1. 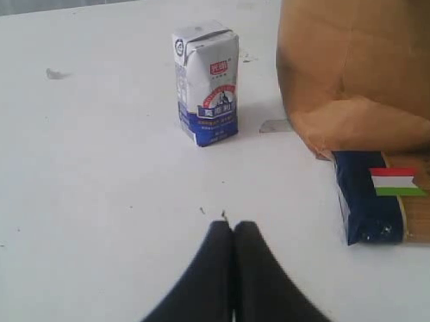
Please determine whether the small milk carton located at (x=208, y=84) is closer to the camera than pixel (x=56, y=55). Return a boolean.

true

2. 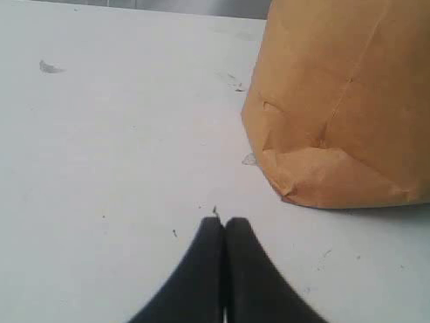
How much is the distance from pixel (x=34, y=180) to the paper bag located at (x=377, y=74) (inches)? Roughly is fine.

11 inches

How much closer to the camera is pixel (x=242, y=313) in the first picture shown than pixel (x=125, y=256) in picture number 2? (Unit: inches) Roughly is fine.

9 inches

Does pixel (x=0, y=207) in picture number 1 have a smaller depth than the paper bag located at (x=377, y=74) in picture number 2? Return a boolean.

false

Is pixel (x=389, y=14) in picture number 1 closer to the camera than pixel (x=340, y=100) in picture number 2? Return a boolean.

true

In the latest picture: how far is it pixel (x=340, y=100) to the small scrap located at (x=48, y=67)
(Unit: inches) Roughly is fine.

13 inches

